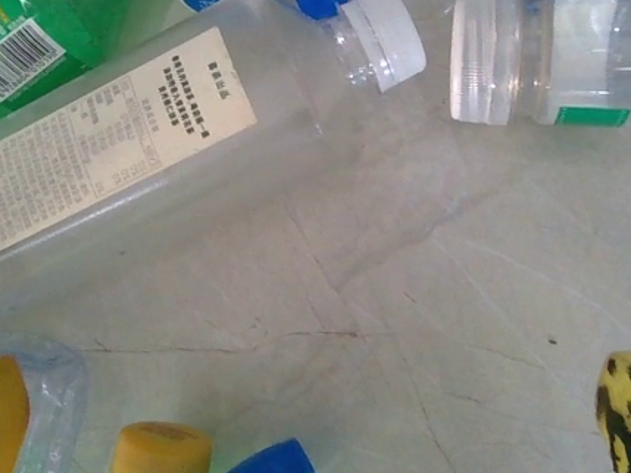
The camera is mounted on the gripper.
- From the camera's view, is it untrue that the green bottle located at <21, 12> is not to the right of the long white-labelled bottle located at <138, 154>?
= no
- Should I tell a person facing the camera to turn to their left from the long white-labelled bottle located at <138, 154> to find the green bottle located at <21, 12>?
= no
